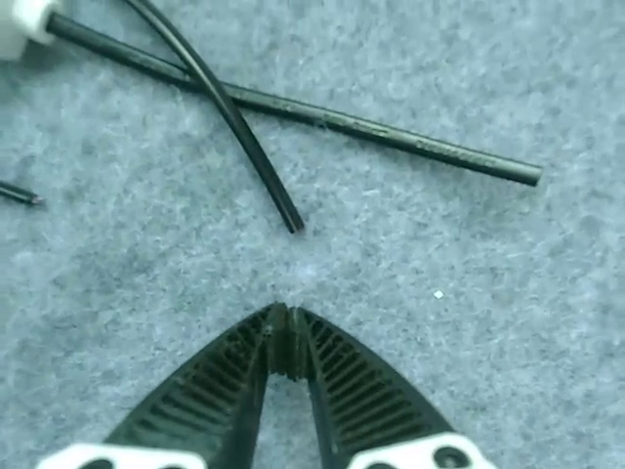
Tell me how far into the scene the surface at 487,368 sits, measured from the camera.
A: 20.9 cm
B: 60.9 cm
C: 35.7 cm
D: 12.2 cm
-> D
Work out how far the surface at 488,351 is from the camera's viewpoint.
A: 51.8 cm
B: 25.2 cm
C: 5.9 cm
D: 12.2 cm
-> D
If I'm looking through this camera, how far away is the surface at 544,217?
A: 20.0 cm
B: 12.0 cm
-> B
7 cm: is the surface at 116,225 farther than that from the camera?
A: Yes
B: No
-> A
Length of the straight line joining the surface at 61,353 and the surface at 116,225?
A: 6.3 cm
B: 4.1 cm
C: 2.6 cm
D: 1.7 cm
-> B
